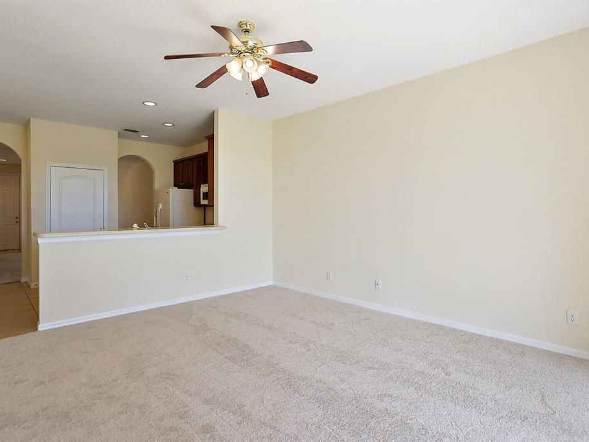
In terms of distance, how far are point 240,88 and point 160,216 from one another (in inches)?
132

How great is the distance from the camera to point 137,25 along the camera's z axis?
2.61 m

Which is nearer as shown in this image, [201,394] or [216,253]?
[201,394]

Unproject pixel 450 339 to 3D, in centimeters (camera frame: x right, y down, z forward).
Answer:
(145, 110, 312)

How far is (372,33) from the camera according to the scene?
2.70m

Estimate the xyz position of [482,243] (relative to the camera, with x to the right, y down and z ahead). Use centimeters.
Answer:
(182, 22, 325)

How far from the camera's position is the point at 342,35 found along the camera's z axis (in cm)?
274

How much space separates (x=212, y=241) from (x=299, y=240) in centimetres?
126

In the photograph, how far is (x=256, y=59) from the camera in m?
2.63

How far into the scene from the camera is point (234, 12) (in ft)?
7.99

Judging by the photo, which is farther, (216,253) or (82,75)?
(216,253)

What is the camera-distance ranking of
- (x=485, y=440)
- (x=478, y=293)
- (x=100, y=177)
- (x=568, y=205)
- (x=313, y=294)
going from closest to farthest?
(x=485, y=440) → (x=568, y=205) → (x=478, y=293) → (x=313, y=294) → (x=100, y=177)

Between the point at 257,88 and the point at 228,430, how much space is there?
2.61 meters

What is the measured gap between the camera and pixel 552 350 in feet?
9.32

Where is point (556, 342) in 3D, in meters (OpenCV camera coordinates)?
(2.23, 1.03, 2.84)

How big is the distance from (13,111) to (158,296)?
3.37 meters

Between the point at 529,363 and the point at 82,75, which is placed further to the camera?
the point at 82,75

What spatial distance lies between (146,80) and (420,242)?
3.47 metres

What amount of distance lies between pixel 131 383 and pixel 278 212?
340 cm

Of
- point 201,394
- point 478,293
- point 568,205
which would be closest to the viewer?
point 201,394

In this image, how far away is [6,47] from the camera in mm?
2953

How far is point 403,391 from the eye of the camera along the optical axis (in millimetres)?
2234

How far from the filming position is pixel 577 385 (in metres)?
2.30
